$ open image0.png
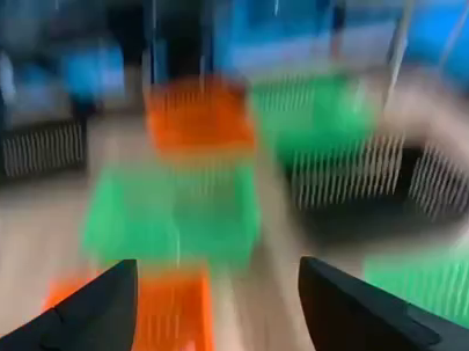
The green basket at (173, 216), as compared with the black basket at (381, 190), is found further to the left in the image.
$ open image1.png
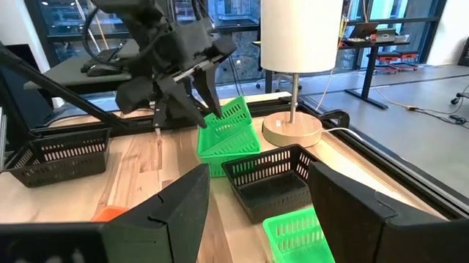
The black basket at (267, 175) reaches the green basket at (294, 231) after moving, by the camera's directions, 1.6 centimeters right, 4.3 centimeters down and 14.9 centimeters back.
